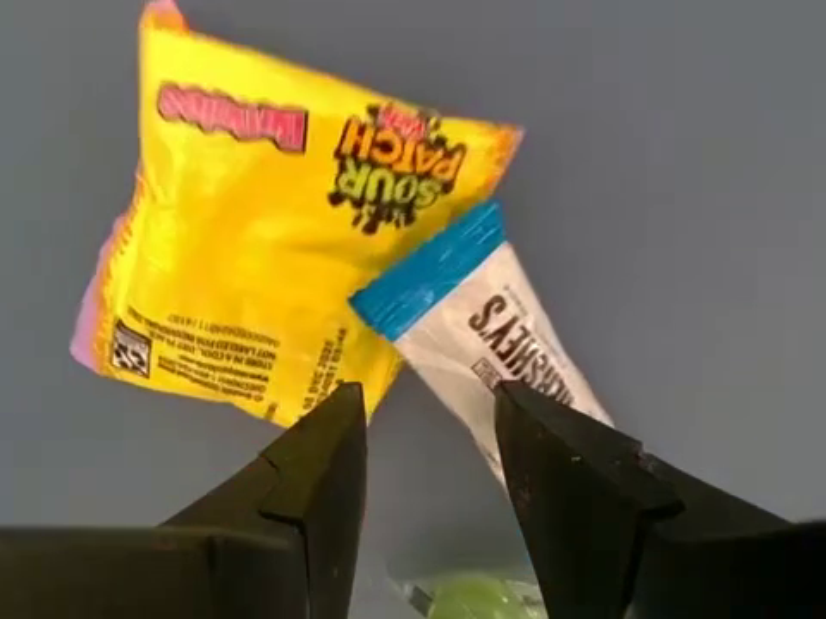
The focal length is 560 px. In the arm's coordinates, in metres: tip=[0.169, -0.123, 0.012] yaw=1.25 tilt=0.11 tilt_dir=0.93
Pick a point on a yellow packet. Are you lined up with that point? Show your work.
Yellow packet: at (286, 241)
Where the gripper would land: (427, 409)
Offset right in the picture ≈ -0.026 m
Offset up in the picture ≈ 0.034 m
Picture right, in the arm's axes = (cos(yaw), sin(yaw)) = (cos(1.25), sin(1.25)) = (0.315, 0.949)
Picture up, in the arm's axes = (-sin(yaw), cos(yaw)) = (-0.949, 0.315)
Move = offset right × picture right + offset up × picture up = -0.026 × (0.315, 0.949) + 0.034 × (-0.949, 0.315) = (-0.040, -0.014) m
Goal = tip + move = (0.169, -0.123) + (-0.040, -0.014) = (0.129, -0.137) m
Length of the move = √((-0.040)² + (-0.014)²) = 0.042 m
Lined up (within 0.02 m)? 0.042 ≥ 0.02, so no
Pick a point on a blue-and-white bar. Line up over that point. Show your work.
Blue-and-white bar: at (501, 353)
Where the gripper would land: (427, 409)
Offset right in the picture ≈ 0.014 m
Offset up in the picture ≈ 0.011 m
Picture right, in the arm's axes = (cos(yaw), sin(yaw)) = (cos(1.25), sin(1.25)) = (0.315, 0.949)
Picture up, in the arm's axes = (-sin(yaw), cos(yaw)) = (-0.949, 0.315)
Move = offset right × picture right + offset up × picture up = 0.014 × (0.315, 0.949) + 0.011 × (-0.949, 0.315) = (-0.006, 0.017) m
Goal = tip + move = (0.169, -0.123) + (-0.006, 0.017) = (0.163, -0.106) m
Length of the move = √((-0.006)² + 0.017²) = 0.018 m
Lined up to begin with (within 0.02 m)? 0.018 < 0.02, so yes
